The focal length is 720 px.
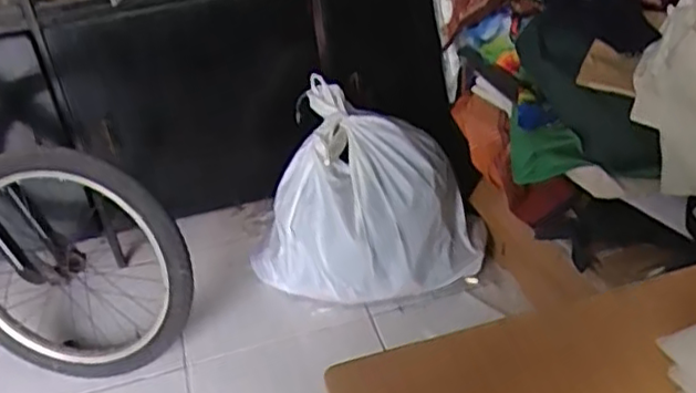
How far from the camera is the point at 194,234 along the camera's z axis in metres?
1.820

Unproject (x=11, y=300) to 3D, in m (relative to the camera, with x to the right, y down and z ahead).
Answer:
(-0.679, 0.210, 1.467)

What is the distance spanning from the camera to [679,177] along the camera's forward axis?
1.042 meters

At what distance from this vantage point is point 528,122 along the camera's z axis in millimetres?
1219

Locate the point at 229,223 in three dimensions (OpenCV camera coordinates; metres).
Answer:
(-0.304, 0.068, 1.856)

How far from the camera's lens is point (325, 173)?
142.3cm

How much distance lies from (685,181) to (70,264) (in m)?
1.141

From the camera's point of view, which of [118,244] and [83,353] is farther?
[118,244]

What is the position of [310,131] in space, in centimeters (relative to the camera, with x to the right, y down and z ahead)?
(-8.0, -13.9, 153.7)

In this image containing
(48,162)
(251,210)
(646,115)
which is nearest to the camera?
(646,115)

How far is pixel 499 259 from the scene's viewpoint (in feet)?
5.248

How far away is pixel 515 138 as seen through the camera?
1.232m

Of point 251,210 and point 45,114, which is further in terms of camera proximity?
point 251,210

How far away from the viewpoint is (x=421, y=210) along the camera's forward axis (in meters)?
1.425

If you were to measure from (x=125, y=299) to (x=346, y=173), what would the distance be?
1.646 ft

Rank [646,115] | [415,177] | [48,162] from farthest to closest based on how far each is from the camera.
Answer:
1. [415,177]
2. [48,162]
3. [646,115]

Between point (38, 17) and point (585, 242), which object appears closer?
point (585, 242)

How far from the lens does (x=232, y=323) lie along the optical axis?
5.291ft

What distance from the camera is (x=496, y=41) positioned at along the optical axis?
4.497ft

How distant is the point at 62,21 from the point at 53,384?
0.730 metres

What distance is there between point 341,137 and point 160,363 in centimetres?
59.6

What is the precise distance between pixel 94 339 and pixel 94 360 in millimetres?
45

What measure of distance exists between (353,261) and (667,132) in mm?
662
